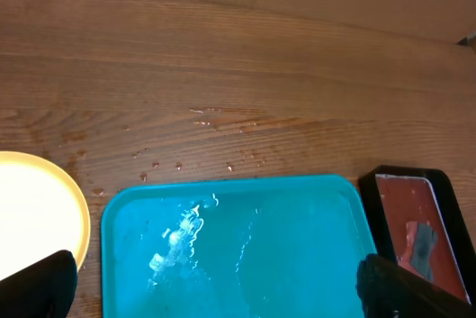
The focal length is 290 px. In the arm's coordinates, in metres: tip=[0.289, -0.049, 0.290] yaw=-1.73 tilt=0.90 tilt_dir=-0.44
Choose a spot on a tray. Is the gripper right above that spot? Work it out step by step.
Tray: pixel (235, 243)
Where the gripper would land: (135, 278)
Offset right in the picture ≈ 0.132 m
Offset up in the picture ≈ 0.050 m
Picture right, in the arm's axes = (cos(yaw), sin(yaw)) = (cos(-1.73), sin(-1.73)) = (-0.159, -0.987)
Picture up, in the arm's axes = (-sin(yaw), cos(yaw)) = (0.987, -0.159)
Move = offset right × picture right + offset up × picture up = 0.132 × (-0.159, -0.987) + 0.050 × (0.987, -0.159) = (0.028, -0.138) m
Target = tip + move = (0.289, -0.049) + (0.028, -0.138) = (0.317, -0.187) m
Distance to move = √(0.028² + (-0.138)²) = 0.141 m
Lined up (within 0.02 m)? 0.141 ≥ 0.02, so no
